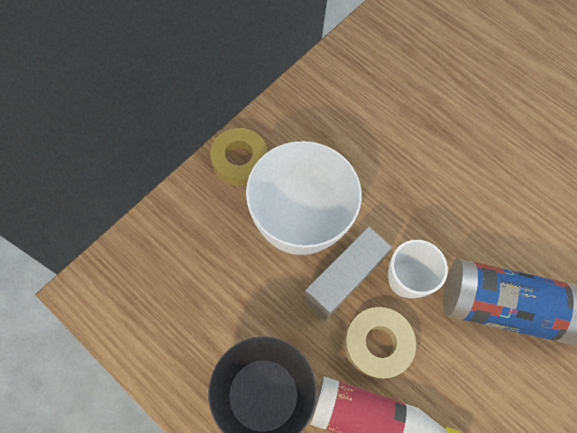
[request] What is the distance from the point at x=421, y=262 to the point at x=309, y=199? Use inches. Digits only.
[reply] 6
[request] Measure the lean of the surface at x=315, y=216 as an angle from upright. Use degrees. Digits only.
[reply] 90
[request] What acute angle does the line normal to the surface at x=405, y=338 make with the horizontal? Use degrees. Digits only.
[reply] 90
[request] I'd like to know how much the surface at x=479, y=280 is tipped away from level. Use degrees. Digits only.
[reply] 6
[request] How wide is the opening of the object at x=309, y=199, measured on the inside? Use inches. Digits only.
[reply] 5
